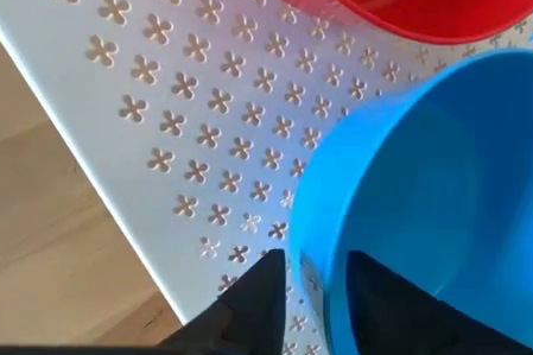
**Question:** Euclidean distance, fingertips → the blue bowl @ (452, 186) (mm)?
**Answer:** 80 mm.

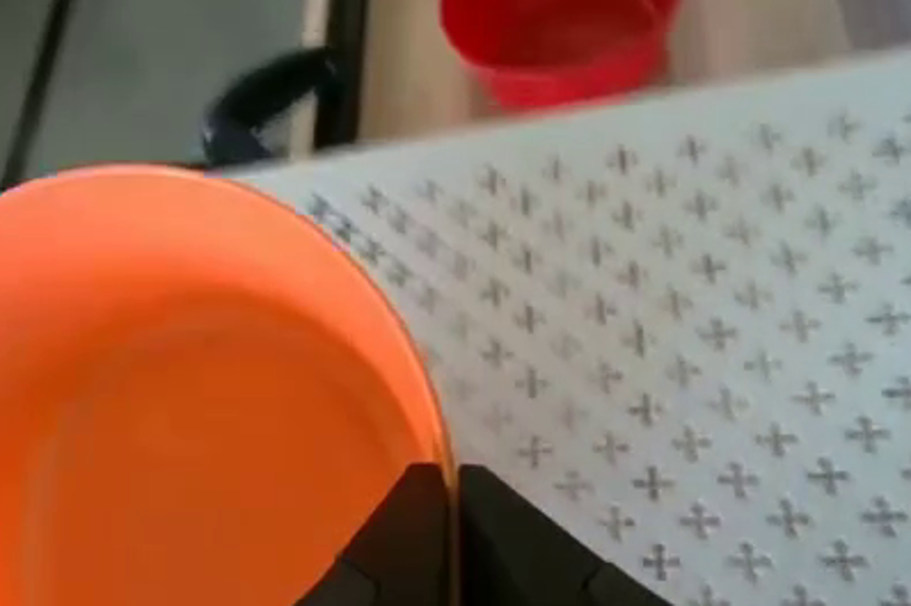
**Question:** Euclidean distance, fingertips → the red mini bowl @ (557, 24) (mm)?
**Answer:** 385 mm.

